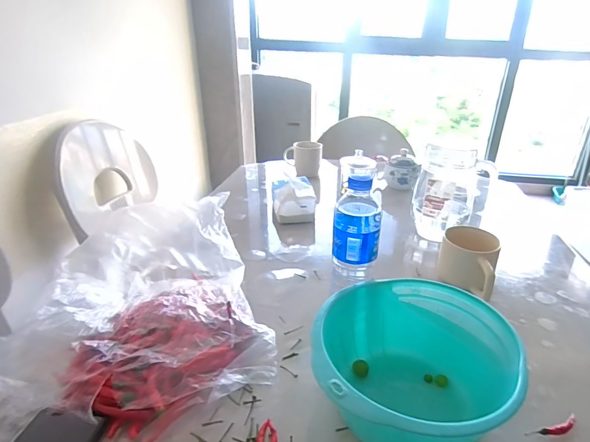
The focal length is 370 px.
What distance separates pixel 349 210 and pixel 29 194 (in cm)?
96.5

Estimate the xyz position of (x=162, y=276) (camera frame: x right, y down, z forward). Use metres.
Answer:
(-0.211, 0.090, 0.619)

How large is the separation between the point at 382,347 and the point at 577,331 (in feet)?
0.992

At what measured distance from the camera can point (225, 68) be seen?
1965 millimetres

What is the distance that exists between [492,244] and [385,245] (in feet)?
1.140

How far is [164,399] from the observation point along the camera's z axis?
0.401 metres

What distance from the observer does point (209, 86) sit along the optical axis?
2044 millimetres

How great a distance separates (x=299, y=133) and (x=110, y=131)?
1.635m

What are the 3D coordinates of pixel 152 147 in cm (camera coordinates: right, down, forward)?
(-64.0, -33.3, 174.7)

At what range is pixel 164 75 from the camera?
5.751 feet

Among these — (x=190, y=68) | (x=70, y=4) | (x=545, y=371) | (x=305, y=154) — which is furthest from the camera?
(x=190, y=68)

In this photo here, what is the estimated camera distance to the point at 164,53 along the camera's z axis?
1.723m

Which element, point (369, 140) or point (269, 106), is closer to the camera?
point (369, 140)

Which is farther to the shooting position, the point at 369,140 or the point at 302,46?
the point at 302,46

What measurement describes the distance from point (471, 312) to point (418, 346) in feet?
0.271

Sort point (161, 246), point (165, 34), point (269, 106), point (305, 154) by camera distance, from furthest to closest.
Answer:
1. point (269, 106)
2. point (165, 34)
3. point (305, 154)
4. point (161, 246)

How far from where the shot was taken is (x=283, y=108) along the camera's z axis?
2.509m

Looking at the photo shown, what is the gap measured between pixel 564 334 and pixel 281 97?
223.2 centimetres

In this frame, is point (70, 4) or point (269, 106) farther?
point (269, 106)

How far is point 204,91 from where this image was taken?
6.765 feet

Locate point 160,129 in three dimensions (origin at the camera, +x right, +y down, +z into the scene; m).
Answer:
(-0.618, -0.425, 1.782)

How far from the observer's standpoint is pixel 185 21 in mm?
1856

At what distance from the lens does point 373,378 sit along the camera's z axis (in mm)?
466
